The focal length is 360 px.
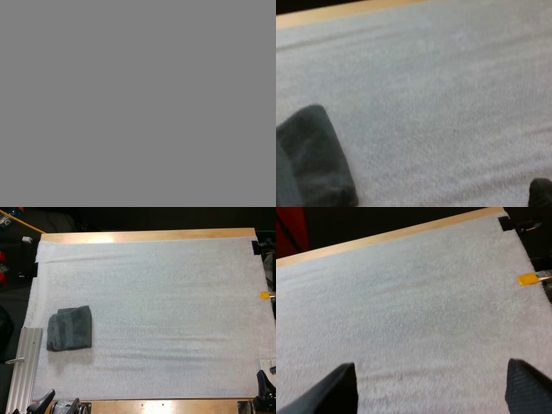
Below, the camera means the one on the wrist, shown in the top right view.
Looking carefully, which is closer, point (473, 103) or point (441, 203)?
point (441, 203)

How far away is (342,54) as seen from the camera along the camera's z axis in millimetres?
685

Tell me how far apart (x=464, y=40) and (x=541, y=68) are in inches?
6.18

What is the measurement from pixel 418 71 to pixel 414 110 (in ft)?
0.322

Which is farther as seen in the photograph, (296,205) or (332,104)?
(332,104)

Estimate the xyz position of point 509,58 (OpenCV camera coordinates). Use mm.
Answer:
(174, -81, 660)

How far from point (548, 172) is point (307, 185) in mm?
307

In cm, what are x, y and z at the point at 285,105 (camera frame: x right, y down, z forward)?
(-20.3, 0.3, 58.5)

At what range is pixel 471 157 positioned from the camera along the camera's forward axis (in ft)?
1.623

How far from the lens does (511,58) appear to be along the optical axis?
2.165ft

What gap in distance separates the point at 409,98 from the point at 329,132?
0.158m

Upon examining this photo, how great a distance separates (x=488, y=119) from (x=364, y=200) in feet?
0.729

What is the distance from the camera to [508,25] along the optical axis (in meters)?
0.742

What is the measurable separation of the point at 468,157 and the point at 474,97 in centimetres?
12.6

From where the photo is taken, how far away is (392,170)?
484mm

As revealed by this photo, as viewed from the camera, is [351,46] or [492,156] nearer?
[492,156]

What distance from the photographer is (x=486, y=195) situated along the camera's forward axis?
1.477 feet

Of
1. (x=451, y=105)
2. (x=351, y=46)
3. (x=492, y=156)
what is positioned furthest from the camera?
(x=351, y=46)

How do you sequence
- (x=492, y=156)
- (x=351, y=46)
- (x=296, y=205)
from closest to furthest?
1. (x=296, y=205)
2. (x=492, y=156)
3. (x=351, y=46)

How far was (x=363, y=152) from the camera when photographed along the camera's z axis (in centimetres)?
50.8

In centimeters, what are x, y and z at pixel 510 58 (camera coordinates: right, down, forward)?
(17.5, -8.1, 66.0)

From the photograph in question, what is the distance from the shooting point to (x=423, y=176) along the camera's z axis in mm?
475

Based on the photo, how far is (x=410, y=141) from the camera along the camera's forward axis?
52.0cm
